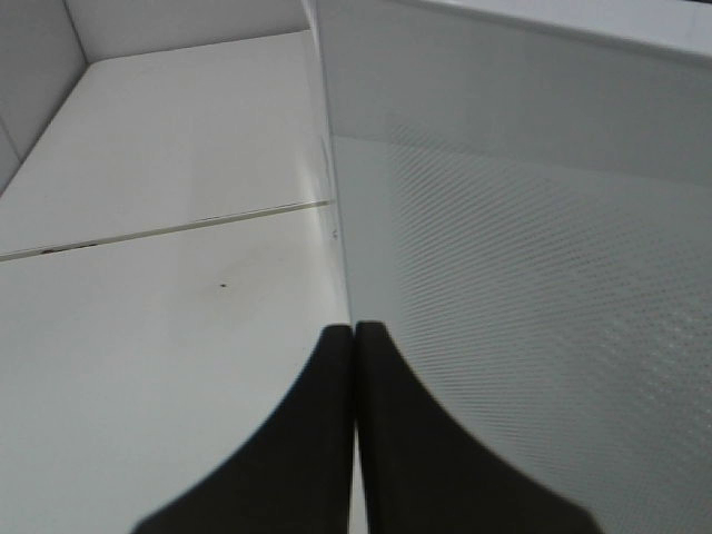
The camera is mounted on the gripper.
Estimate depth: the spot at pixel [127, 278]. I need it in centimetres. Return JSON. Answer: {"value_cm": 48.9}
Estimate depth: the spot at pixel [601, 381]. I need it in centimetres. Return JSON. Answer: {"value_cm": 19.1}
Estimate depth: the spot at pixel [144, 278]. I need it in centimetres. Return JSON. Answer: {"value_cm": 48.7}
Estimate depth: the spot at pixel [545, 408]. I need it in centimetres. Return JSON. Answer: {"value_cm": 22.2}
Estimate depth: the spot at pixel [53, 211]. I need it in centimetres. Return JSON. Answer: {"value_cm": 59.1}
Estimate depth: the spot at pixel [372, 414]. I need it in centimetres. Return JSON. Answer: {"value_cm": 8.4}
